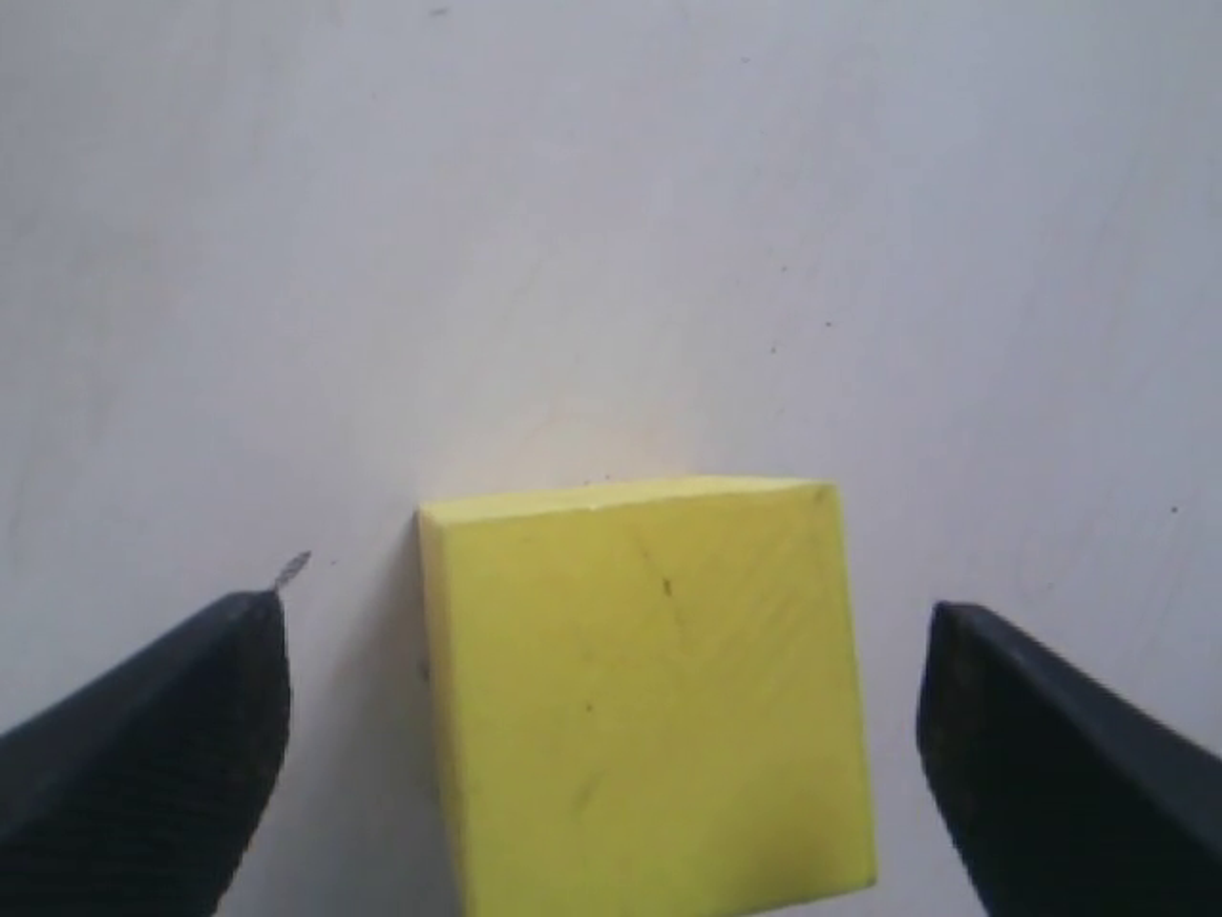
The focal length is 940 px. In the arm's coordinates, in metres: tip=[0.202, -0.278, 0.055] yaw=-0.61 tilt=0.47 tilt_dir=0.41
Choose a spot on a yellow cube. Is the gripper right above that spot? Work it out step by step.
Yellow cube: pixel (652, 744)
Where the gripper would land: (603, 652)
Error right in the picture ≈ 0.007 m
Error up in the picture ≈ -0.012 m
Picture right, in the arm's axes = (cos(yaw), sin(yaw)) = (cos(-0.61), sin(-0.61)) = (0.820, -0.573)
Picture up, in the arm's axes = (-sin(yaw), cos(yaw)) = (0.573, 0.820)
Move = error right × picture right + error up × picture up = 0.007 × (0.820, -0.573) + (-0.012) × (0.573, 0.820) = (-0.001, -0.014) m
New position = tip + move = (0.202, -0.278) + (-0.001, -0.014) = (0.201, -0.292) m
Distance to move = √((-0.001)² + (-0.014)²) = 0.014 m
Lined up (within 0.02 m)? 0.014 < 0.02, so yes
